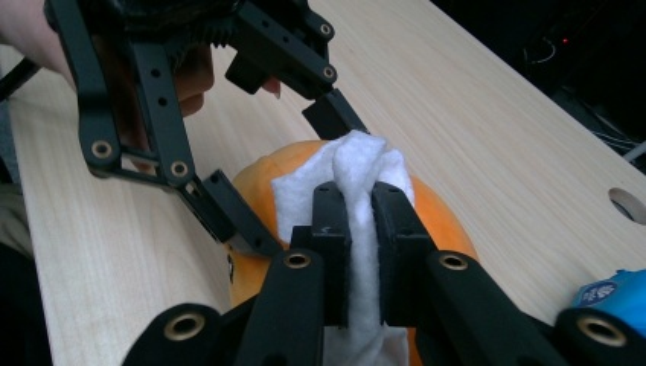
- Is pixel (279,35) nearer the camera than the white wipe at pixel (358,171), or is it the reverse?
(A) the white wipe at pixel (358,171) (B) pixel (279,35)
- A
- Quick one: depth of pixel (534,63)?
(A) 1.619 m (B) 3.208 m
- A
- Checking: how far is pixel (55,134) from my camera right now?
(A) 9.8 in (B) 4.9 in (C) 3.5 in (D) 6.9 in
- A
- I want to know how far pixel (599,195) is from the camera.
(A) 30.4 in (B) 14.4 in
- B
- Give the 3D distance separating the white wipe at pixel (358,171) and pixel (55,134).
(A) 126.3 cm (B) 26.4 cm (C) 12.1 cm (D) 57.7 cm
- B
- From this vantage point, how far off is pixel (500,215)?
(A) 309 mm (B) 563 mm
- A
